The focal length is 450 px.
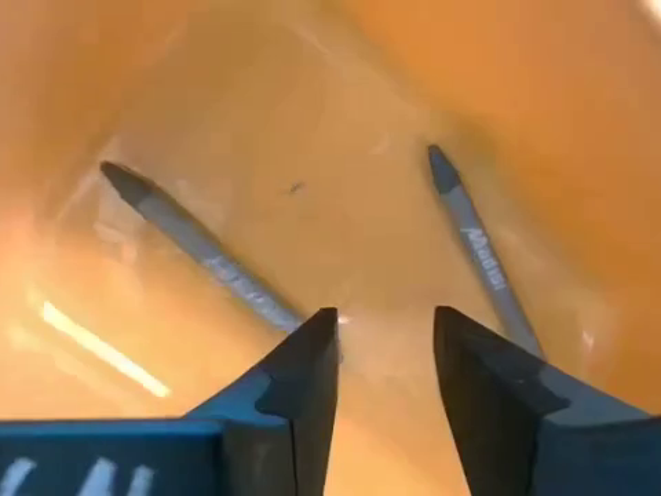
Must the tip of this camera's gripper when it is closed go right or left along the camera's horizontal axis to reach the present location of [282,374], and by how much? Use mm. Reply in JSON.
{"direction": "left", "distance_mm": 23}

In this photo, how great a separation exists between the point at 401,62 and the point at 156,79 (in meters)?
0.073

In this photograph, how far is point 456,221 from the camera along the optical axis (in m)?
0.147

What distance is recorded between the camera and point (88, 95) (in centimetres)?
12.0

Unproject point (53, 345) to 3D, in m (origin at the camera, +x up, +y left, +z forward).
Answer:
(-0.030, 0.086, 0.141)

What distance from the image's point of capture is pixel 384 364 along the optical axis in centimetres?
15.6

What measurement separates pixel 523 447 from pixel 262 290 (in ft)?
0.322

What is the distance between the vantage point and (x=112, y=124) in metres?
0.131

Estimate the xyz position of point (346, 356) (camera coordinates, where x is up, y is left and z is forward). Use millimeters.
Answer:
(-37, -6, 154)

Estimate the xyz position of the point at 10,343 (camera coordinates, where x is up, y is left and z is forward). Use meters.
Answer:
(-0.029, 0.097, 0.138)

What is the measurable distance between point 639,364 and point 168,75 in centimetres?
17.6

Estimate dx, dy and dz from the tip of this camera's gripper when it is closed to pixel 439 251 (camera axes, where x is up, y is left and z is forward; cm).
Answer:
(1.7, -2.2, 4.3)

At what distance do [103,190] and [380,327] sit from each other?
97 millimetres

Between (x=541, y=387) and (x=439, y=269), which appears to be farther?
(x=439, y=269)

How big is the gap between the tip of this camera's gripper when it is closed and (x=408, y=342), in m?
0.051

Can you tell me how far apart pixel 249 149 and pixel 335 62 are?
0.122 ft

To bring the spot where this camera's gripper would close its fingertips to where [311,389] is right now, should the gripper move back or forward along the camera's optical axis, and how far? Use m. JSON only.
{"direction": "back", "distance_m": 0.040}

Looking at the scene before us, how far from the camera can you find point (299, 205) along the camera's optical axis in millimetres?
143

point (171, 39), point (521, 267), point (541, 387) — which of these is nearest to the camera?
point (541, 387)

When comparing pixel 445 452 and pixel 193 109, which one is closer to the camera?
pixel 193 109

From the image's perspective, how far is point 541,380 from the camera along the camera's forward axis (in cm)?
6.8

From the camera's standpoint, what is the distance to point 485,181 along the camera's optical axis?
0.472 feet

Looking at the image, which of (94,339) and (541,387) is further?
(94,339)

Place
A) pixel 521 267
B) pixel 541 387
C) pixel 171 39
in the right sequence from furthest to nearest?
pixel 521 267, pixel 171 39, pixel 541 387

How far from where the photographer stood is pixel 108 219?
0.136 meters

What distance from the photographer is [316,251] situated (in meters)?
0.146

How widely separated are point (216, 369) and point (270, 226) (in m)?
0.051
